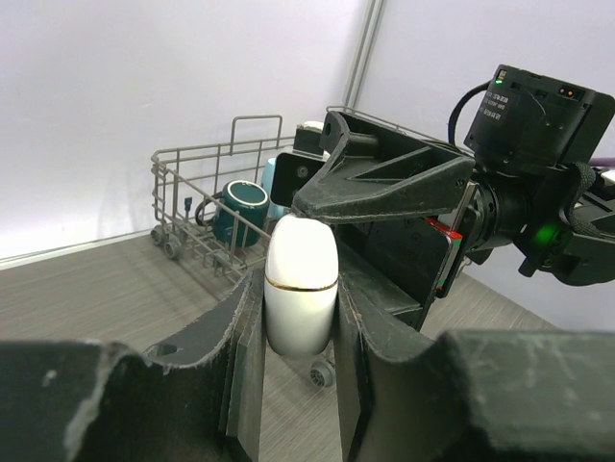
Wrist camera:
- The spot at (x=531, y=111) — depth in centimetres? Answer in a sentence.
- The spot at (x=531, y=111) is at a depth of 21.4 centimeters.
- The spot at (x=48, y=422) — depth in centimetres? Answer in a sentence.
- The spot at (x=48, y=422) is at a depth of 3.0 centimeters.
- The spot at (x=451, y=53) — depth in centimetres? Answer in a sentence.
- The spot at (x=451, y=53) is at a depth of 77.1 centimeters.
